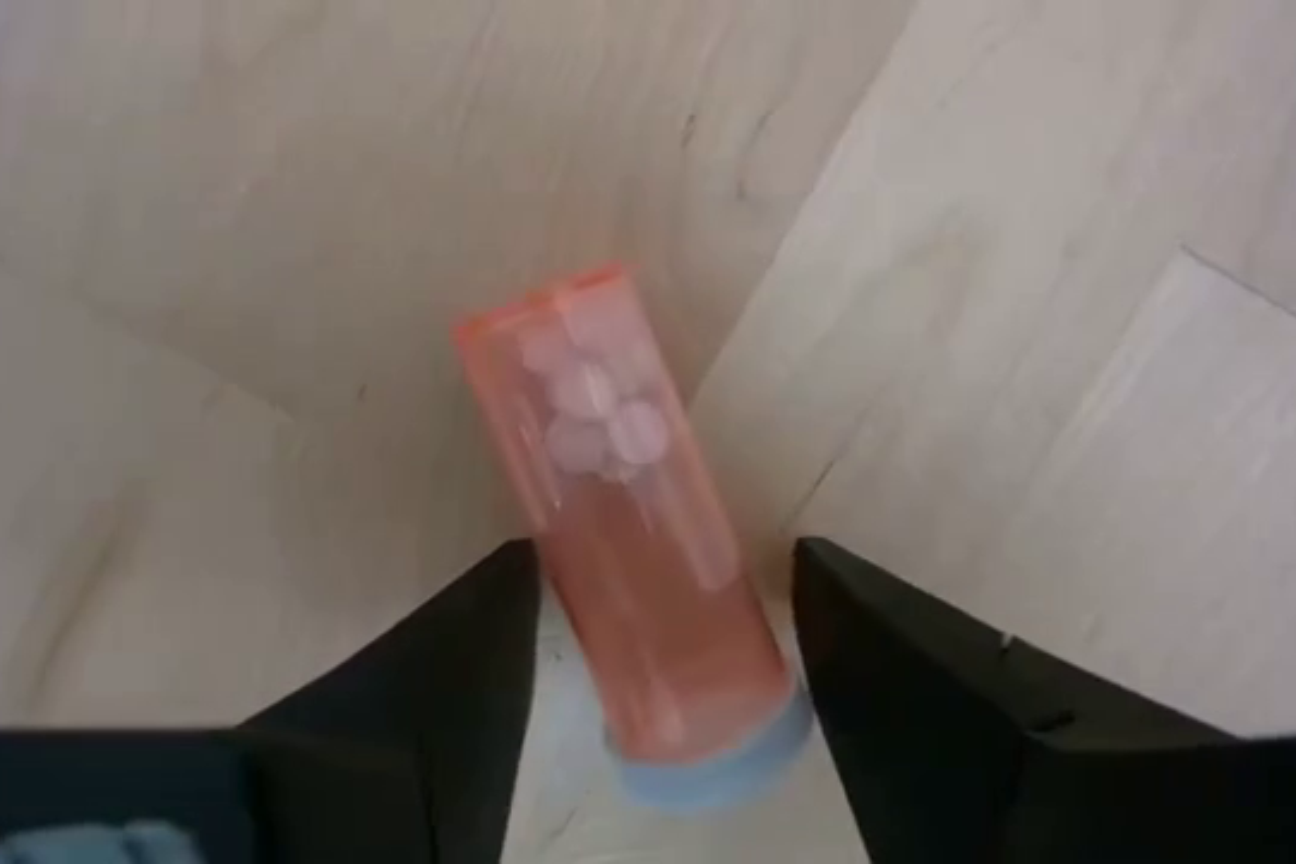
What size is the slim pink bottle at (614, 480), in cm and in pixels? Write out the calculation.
Physical size: about 6.3 cm
Edge pixels: (541, 290), (737, 799)
Apparent size = sqrt((737 - 541)^2 + (799 - 290)^2) = 545 px
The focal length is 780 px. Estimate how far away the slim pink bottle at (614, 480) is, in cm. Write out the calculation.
Distance = focal length * physical size / apparent size = 780 * 6.3 / 545 = 9.0 cm
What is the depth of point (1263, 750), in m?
0.04
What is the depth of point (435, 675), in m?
0.07
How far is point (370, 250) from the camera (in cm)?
9.6
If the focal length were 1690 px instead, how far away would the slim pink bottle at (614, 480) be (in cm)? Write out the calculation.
Distance = focal length * physical size / apparent size = 1690 * 6.3 / 545 = 19.5 cm
